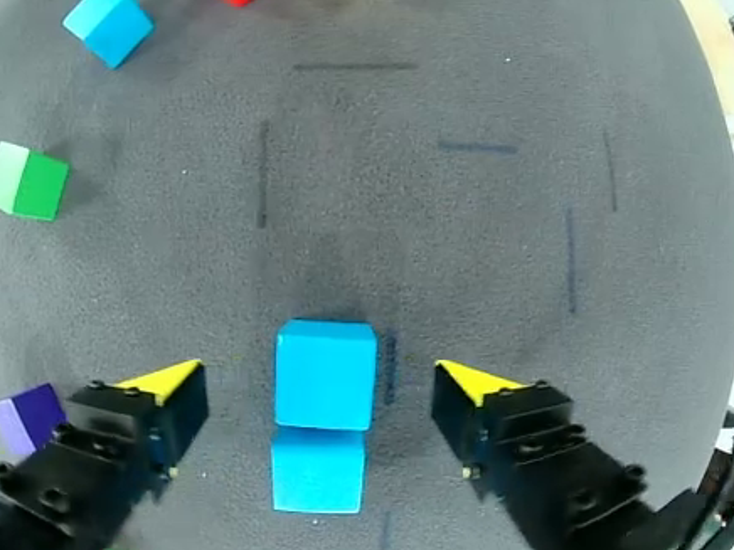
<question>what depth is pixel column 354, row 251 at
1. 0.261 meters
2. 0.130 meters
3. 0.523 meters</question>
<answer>2</answer>
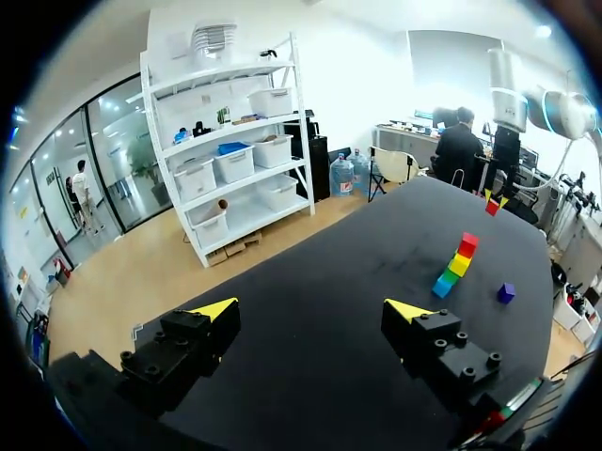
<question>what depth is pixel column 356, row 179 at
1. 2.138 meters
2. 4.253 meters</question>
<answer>1</answer>
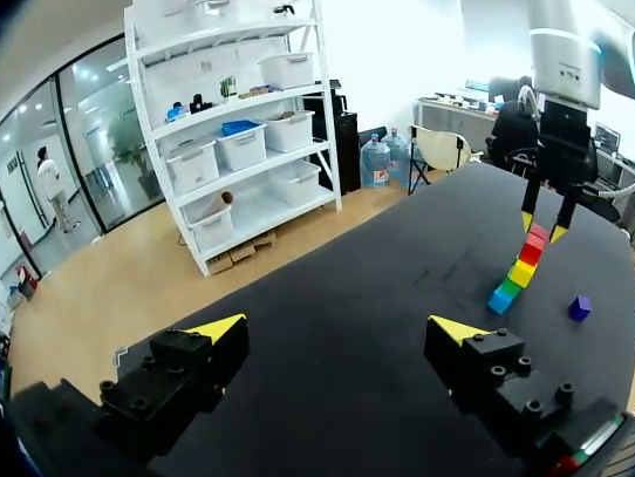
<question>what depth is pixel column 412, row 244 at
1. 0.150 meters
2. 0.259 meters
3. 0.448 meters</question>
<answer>3</answer>
